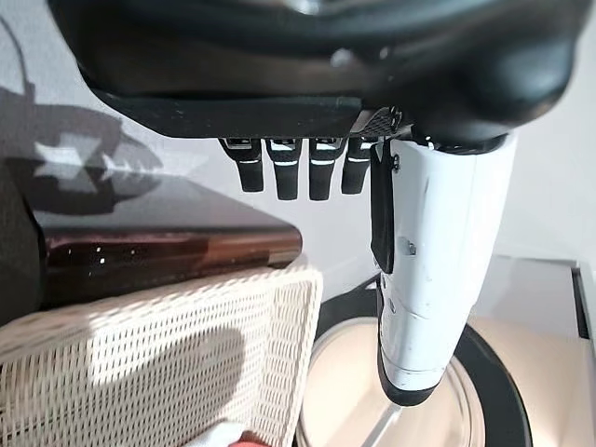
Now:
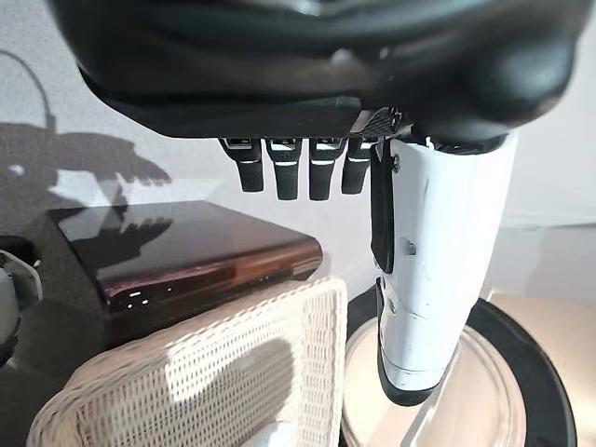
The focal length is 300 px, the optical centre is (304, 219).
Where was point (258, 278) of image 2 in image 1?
[231, 259]
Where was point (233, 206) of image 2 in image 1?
[215, 187]
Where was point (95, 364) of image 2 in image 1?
[20, 322]
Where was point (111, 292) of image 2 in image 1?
[53, 243]
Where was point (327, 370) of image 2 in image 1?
[290, 369]
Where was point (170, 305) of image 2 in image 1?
[125, 271]
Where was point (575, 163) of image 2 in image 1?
[553, 200]
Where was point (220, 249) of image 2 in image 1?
[192, 220]
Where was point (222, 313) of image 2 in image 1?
[184, 287]
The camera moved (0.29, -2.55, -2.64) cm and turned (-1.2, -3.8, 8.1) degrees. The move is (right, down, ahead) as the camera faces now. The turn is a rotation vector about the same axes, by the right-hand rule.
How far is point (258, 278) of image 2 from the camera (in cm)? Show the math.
Match in image 1: (231, 259)
Lens distortion: small
Without the rotation = (231, 259) rotated by (1.2, 3.8, -8.1) degrees = (258, 260)
Disparity in y = 260 - 278 = -18 px
Pixels from centre = 260 - 219 = 41 px
Depth = (focal length × move down - pixels from centre × move ahead) / disparity = (300 × (-2.55) - 41 × (-2.64)) / (-18) = (-765 - (-108.24)) / (-18) = -656.76 / (-18) = 36.5 cm
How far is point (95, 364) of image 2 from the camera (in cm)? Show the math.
Match in image 1: (20, 322)
Lens distortion: small
Without the rotation = (20, 322) rotated by (1.2, 3.8, -8.1) degrees = (73, 345)
Disparity in x = 73 - 95 = -22 px
Pixels from centre = 73 - 304 = -231 px
Depth = (focal length × move right - pixels from centre × move ahead) / disparity = (300 × 0.29 - (-231) × (-2.64)) / (-22) = (87 - 609.84) / (-22) = -522.84 / (-22) = 23.8 cm
